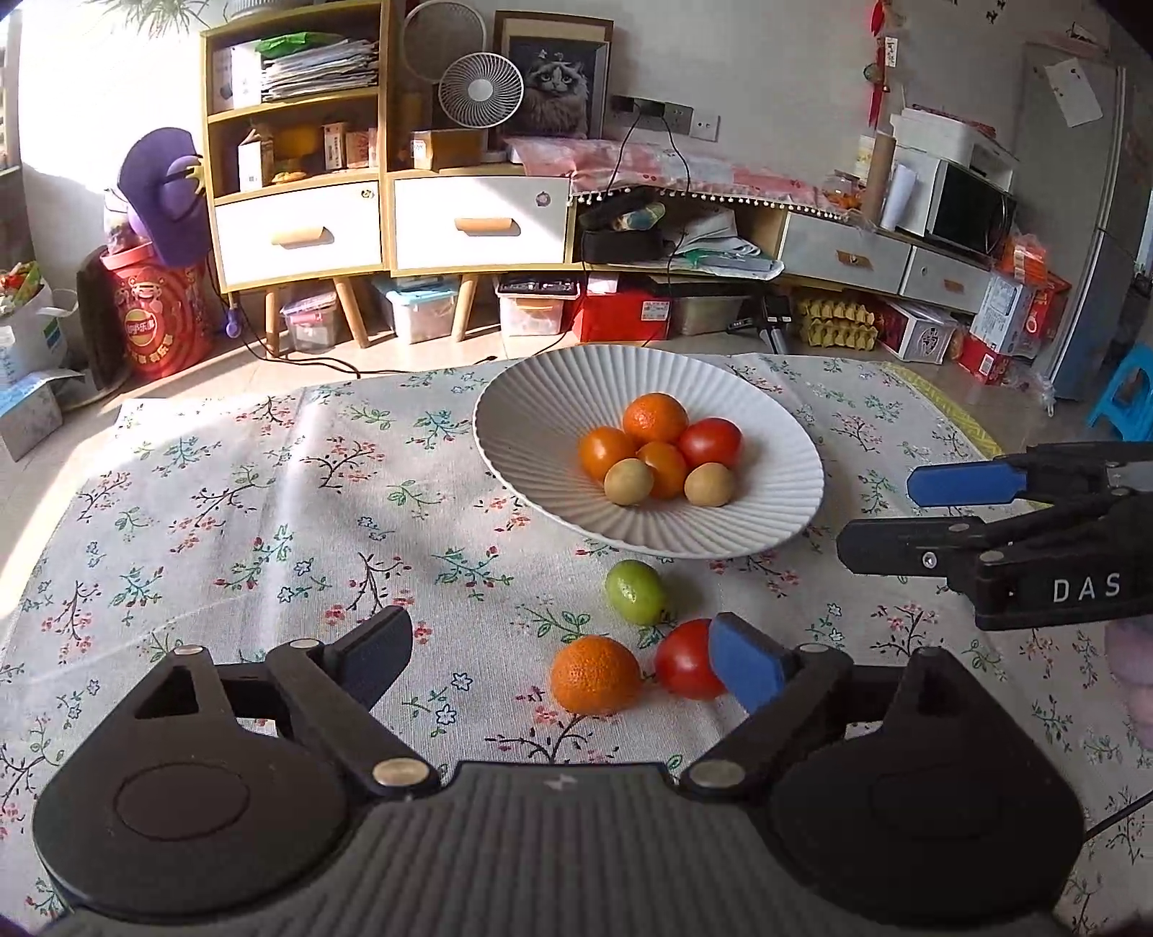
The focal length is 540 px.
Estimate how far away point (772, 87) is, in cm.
105.0
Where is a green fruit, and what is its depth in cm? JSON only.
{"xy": [634, 590], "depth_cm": 23.5}
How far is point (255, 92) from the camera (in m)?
0.677
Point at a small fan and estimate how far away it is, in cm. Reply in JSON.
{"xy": [482, 86], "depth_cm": 86.3}
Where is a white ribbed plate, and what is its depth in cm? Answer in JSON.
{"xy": [530, 421], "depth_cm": 31.8}
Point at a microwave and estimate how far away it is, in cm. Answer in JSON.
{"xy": [955, 206], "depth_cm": 103.6}
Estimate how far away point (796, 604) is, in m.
0.253
